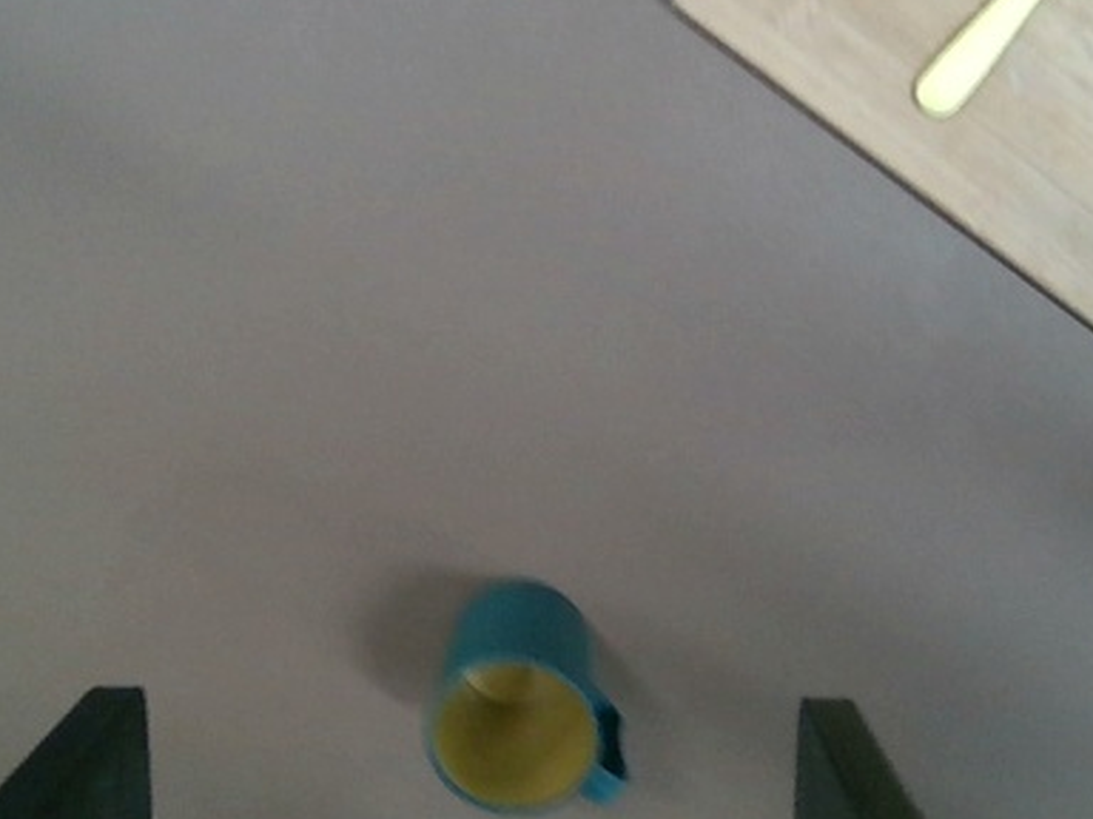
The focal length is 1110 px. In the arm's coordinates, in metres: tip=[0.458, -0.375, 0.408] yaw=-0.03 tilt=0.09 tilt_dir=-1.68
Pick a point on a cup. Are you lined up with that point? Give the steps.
Cup: pixel (525, 700)
Spot straight below the gripper: (529, 321)
Offset right in the picture ~ -0.006 m
Offset up in the picture ~ -0.202 m
Picture right, in the arm's axes = (cos(yaw), sin(yaw)) = (cos(-0.03), sin(-0.03)) = (1.000, -0.030)
Picture up, in the arm's axes = (-sin(yaw), cos(yaw)) = (0.030, 1.000)
Move = offset right * picture right + offset up * picture up = -0.006 * (1.000, -0.030) + (-0.202) * (0.030, 1.000) = (-0.012, -0.202) m
New position = tip + move = (0.458, -0.375) + (-0.012, -0.202) = (0.446, -0.577) m
Length of the move = sqrt((-0.012)**2 + (-0.202)**2) = 0.202 m
Lined up (within 0.02 m)? 0.202 >= 0.02, so no
